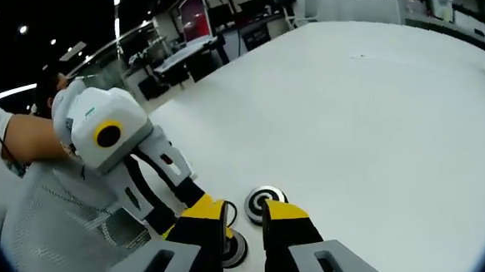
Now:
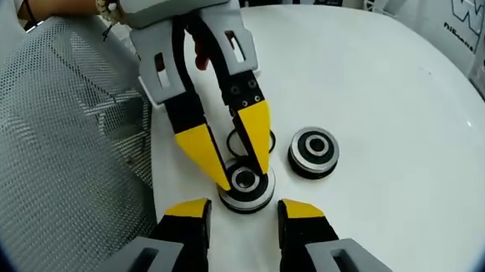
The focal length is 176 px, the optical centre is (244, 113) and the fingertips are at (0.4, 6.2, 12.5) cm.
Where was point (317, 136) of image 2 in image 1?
[261, 193]
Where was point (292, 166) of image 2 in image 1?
[253, 222]
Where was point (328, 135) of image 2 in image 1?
[270, 188]
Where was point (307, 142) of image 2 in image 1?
[254, 203]
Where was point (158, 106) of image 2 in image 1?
[142, 221]
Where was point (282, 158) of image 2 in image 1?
[245, 217]
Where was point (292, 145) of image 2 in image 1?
[245, 209]
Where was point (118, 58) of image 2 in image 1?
[98, 182]
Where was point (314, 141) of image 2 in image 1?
[260, 199]
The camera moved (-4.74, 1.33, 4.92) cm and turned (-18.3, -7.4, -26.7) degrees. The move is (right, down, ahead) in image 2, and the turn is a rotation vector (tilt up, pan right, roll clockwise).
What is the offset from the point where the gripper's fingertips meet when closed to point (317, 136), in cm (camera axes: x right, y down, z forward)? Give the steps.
Match in image 1: (261, 193)
Lens distortion: too large to triangulate
Estimated depth ≈ 13.6 cm
Right of the camera ≈ 6.0 cm
Down from the camera ≈ 1.8 cm
Offset = (right, down, depth) - fingertips = (6.0, 1.8, 13.6) - (0.4, 6.2, 12.5) = (5.6, -4.4, 1.1) cm
If I closed now, would that point be between the fingertips? no
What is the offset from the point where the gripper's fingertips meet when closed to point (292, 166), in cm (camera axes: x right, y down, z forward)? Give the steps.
Match in image 1: (253, 222)
Lens distortion: too large to triangulate
Estimated depth ≈ 13.6 cm
Right of the camera ≈ 3.9 cm
Down from the camera ≈ 4.3 cm
Offset = (right, down, depth) - fingertips = (3.9, 4.3, 13.6) - (0.4, 6.2, 12.5) = (3.5, -1.9, 1.1) cm
If I closed now, would that point be between the fingertips? no
